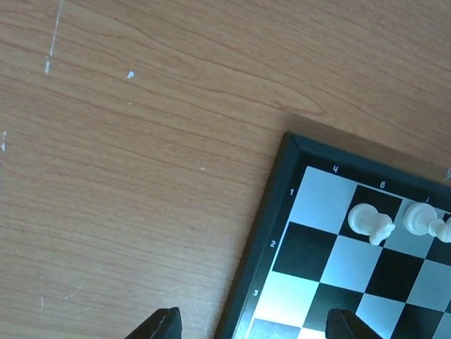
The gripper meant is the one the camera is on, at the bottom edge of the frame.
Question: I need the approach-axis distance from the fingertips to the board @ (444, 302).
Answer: 120 millimeters

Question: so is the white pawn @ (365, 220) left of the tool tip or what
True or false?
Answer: false

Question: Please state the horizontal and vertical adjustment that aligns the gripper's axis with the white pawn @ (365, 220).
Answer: 61 millimeters to the right and 25 millimeters down

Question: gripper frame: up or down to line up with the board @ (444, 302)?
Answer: down

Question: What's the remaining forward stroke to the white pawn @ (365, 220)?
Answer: 109 millimeters

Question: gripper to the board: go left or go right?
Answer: right

